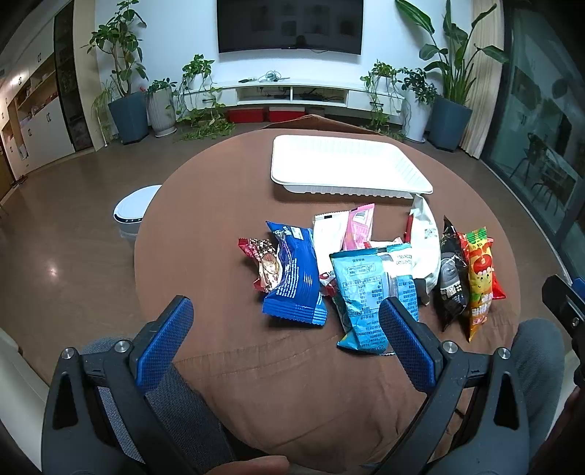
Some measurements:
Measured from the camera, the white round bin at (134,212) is 73.6 cm away.
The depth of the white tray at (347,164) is 50.0 cm.
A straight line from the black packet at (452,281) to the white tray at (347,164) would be 38.1 cm long.
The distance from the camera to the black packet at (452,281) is 18.4 cm.
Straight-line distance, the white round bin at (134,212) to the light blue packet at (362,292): 86.9 cm.
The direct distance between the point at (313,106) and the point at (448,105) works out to 135.5 cm.
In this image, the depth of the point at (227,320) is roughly 22.2 cm.
